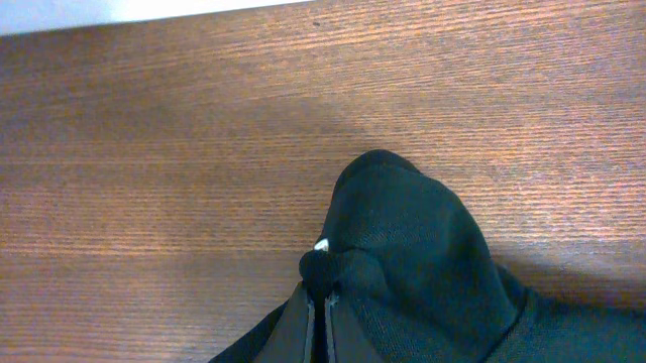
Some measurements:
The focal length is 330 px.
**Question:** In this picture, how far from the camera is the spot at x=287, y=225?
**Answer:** It's about 18.6 centimeters away.

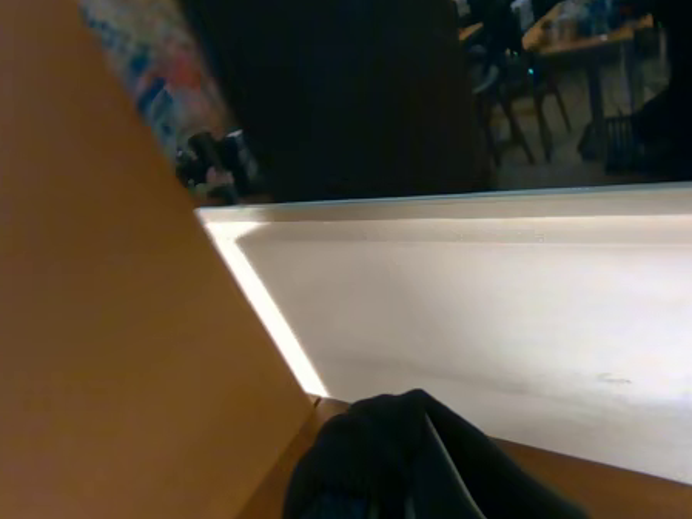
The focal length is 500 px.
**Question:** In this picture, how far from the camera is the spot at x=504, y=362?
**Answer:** It's about 61.9 centimeters away.

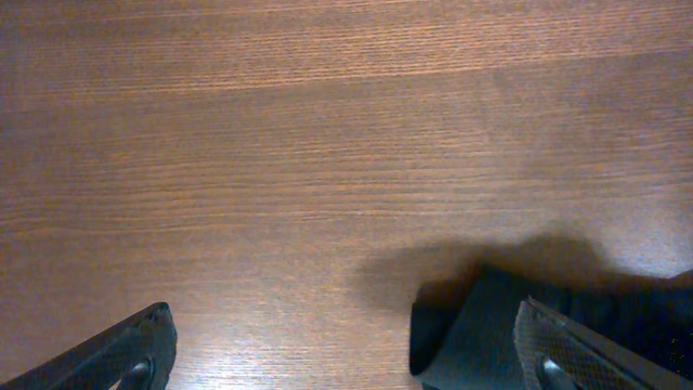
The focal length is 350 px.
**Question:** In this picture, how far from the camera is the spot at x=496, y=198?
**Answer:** It's about 26.1 centimeters away.

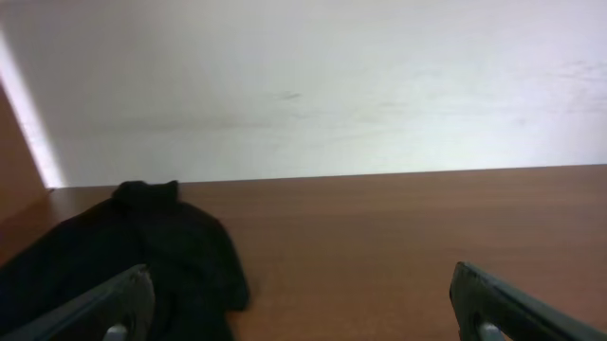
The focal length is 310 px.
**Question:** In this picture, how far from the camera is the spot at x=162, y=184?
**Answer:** It's about 61.4 centimeters away.

